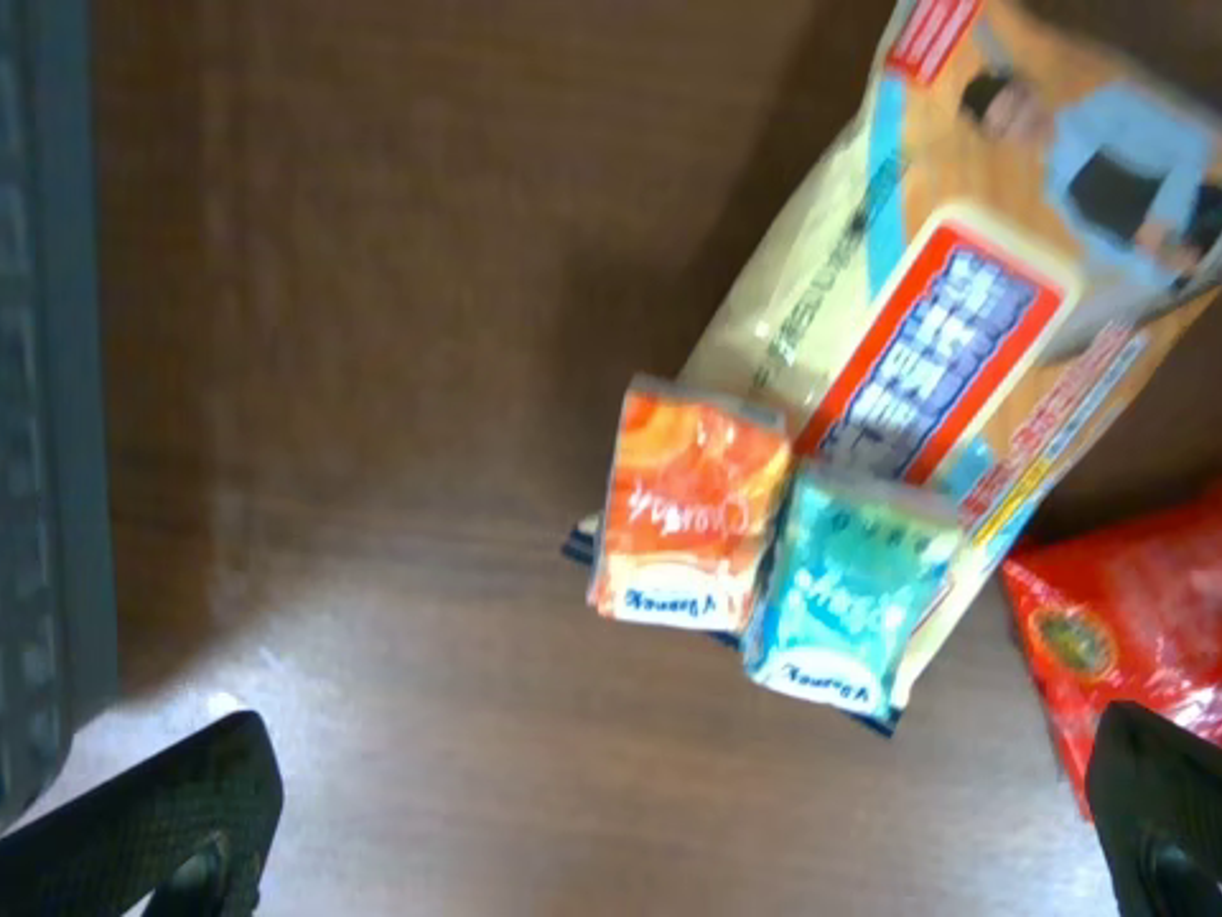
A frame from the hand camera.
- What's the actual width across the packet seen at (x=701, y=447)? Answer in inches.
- 2.0 in.
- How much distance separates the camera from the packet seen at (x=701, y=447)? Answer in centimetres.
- 24.9 cm.
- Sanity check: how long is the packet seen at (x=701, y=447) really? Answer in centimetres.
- 7.5 cm.
